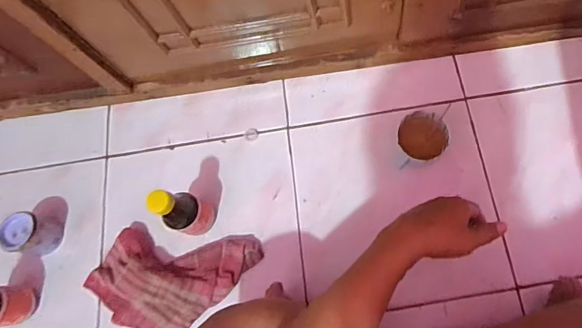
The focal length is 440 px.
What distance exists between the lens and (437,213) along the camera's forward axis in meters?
0.46

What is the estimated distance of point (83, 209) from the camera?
773 millimetres

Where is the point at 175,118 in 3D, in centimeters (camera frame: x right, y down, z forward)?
(-19.5, -8.1, 78.8)

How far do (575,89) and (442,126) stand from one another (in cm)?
25.3

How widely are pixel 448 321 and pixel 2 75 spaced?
0.78 metres

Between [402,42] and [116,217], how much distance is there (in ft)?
1.81

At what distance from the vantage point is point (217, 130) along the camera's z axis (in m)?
0.76

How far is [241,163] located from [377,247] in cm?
34.7

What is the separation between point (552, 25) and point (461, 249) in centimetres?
44.6

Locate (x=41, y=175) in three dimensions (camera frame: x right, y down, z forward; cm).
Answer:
(-45.1, 1.8, 88.6)

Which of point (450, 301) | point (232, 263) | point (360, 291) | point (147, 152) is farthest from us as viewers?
point (147, 152)

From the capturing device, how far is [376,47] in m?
0.70

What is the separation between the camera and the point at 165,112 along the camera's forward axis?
0.79 m

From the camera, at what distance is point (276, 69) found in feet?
2.46

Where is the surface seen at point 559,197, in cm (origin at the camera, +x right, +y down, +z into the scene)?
(40.6, 5.2, 61.1)

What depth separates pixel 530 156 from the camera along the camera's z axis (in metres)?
0.64

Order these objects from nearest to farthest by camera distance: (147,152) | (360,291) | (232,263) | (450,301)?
(360,291), (450,301), (232,263), (147,152)

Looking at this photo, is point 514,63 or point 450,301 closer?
point 450,301

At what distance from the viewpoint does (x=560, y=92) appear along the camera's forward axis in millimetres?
657

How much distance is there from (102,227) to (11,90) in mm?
293

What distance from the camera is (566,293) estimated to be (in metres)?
0.55

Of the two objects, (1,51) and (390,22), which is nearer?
(390,22)

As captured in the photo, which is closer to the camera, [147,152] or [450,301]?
[450,301]
